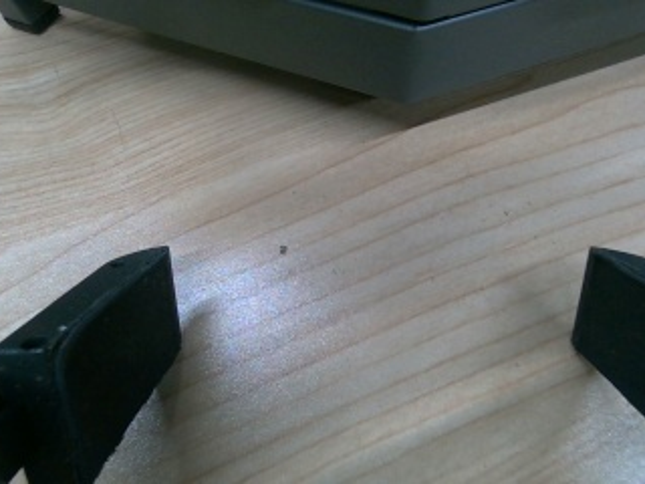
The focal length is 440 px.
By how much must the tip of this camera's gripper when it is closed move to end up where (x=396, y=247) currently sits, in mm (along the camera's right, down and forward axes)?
(12, -6, 31)

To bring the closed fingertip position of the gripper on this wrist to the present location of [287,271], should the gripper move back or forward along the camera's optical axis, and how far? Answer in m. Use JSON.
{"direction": "forward", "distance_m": 0.026}

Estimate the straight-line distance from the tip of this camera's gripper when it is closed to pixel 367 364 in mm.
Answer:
30

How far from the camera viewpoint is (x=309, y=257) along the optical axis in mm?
141

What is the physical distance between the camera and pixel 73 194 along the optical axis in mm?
154

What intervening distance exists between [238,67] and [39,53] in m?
0.085

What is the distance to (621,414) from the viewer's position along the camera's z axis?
0.120 m

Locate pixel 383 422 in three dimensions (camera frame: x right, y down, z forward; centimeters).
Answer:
(1.7, 4.9, 11.8)

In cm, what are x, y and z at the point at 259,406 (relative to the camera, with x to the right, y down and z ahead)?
(-1.7, 4.5, 12.0)

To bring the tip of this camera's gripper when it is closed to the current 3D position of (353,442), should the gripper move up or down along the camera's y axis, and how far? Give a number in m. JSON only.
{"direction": "down", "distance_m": 0.046}

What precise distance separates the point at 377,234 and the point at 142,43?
0.134 meters

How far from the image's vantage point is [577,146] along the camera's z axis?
0.165 m

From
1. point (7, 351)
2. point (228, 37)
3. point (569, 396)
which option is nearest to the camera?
point (7, 351)

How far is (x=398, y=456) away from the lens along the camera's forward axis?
0.114m

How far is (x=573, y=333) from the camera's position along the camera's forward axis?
126mm

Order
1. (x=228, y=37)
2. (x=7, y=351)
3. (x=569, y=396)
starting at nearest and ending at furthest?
(x=7, y=351)
(x=569, y=396)
(x=228, y=37)

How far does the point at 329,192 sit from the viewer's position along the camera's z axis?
0.504ft

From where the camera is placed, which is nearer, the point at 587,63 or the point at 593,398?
the point at 593,398

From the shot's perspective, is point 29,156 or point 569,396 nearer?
point 569,396

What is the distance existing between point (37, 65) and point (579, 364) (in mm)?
230

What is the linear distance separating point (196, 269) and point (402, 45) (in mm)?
94

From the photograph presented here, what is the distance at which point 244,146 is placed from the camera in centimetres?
16.3

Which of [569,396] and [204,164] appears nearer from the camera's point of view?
[569,396]

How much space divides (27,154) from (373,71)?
0.129m

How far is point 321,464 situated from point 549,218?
110mm

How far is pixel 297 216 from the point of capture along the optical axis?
148 mm

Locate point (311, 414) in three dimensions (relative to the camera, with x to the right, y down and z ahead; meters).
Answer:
(-0.003, 0.047, 0.119)
